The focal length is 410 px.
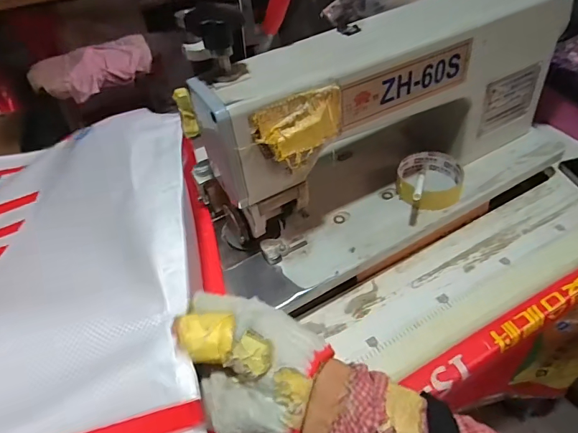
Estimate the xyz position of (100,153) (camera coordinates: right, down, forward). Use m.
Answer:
(-0.222, -0.075, 0.485)

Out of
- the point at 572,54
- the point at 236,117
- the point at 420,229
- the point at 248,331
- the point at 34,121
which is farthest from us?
the point at 34,121

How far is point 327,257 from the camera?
0.469 meters

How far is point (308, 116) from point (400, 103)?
0.121 metres

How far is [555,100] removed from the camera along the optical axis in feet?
2.191

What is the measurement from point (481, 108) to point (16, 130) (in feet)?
5.870

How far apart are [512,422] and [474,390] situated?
0.330 m

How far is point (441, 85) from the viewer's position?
1.463 ft

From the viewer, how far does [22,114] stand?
5.662 ft

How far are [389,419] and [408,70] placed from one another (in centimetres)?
31.8

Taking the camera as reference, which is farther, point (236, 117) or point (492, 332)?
point (492, 332)

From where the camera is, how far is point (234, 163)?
37.3cm

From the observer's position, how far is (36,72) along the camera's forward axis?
4.864ft

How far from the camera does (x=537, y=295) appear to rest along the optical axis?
464 mm

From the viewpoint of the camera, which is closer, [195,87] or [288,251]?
[195,87]

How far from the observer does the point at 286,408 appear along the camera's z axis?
24.5cm

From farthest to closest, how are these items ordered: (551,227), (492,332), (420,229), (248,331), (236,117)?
1. (551,227)
2. (420,229)
3. (492,332)
4. (236,117)
5. (248,331)

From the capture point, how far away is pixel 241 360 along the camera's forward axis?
0.817 feet

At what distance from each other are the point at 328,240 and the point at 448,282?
0.154 m

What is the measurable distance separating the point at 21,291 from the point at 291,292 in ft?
0.798

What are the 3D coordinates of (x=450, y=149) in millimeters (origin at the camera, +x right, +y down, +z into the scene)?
(217, -90, 544)

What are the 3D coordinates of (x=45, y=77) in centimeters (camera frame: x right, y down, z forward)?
(-86.5, -49.7, 145.6)

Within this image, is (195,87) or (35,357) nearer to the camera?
(35,357)
